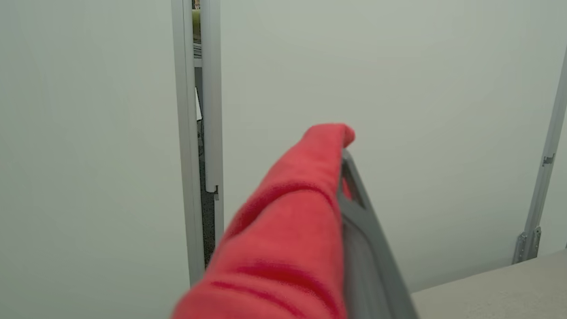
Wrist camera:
* **more remote of the spot at pixel (422, 135) and the spot at pixel (306, 71):** the spot at pixel (422, 135)
* **more remote of the spot at pixel (391, 208) and the spot at pixel (231, 88):** the spot at pixel (391, 208)
* **more remote of the spot at pixel (82, 49) and the spot at pixel (441, 243):** the spot at pixel (441, 243)
